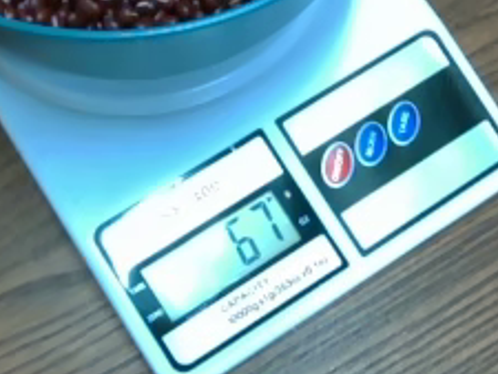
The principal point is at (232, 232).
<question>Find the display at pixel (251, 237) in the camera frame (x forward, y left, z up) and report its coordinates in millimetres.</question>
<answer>(241, -7, -2)</answer>
